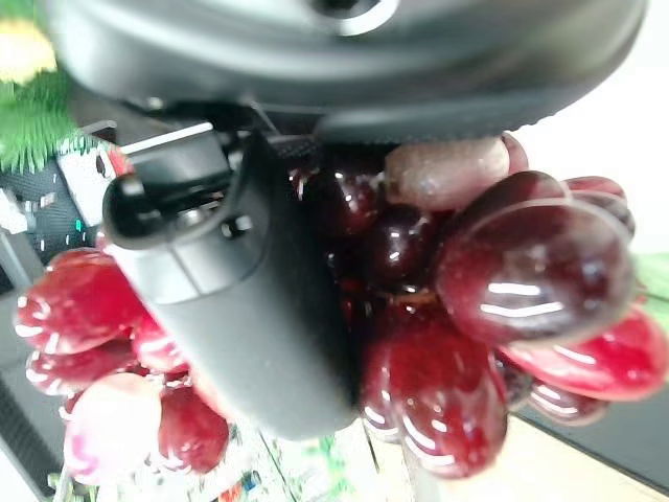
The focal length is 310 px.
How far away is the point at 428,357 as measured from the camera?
7.0cm

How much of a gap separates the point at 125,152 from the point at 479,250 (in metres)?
0.067

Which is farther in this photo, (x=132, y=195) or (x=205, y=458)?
(x=205, y=458)

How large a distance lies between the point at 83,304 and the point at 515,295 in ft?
0.314

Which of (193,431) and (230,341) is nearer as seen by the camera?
(230,341)

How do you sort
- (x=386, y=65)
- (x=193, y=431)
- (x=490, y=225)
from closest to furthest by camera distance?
(x=386, y=65)
(x=490, y=225)
(x=193, y=431)

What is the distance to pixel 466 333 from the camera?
6.7 cm

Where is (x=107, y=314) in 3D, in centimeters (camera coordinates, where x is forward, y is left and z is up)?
(8.0, 5.8, -1.4)

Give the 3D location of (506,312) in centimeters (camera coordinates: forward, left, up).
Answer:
(5.8, -3.2, -1.0)

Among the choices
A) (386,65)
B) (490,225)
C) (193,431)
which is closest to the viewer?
(386,65)

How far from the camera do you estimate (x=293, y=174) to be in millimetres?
78

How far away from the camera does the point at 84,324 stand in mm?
76

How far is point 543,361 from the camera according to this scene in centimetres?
7.2

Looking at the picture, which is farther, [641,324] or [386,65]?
[641,324]

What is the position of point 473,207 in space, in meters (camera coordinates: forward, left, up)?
(0.070, -0.031, 0.012)

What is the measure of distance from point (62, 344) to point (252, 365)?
1.99 inches

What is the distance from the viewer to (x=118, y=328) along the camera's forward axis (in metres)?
0.082

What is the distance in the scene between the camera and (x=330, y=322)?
0.237ft

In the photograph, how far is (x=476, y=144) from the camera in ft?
0.231

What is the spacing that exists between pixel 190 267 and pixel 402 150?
5.1 centimetres

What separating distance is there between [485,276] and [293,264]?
0.037 meters

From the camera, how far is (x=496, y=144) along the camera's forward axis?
2.82 inches

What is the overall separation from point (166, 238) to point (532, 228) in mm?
64
